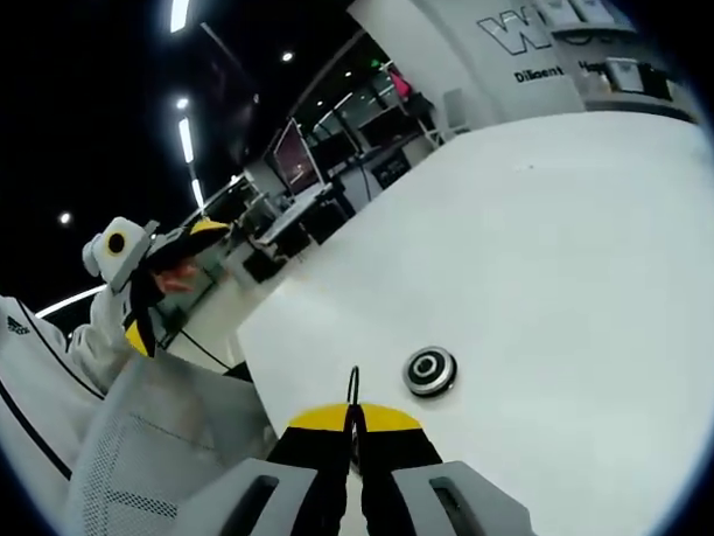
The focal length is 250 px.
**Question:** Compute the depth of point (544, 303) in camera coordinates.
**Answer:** 0.169 meters

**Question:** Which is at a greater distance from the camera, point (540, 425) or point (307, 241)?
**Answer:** point (307, 241)

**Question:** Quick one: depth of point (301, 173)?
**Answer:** 0.790 meters

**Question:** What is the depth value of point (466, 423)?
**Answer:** 0.136 meters

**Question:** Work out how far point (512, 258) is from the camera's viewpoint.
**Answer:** 0.234 meters

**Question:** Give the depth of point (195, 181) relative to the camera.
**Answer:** 3.784 meters

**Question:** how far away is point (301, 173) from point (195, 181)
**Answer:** 4.383 meters

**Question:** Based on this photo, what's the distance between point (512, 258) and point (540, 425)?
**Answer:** 0.182 meters

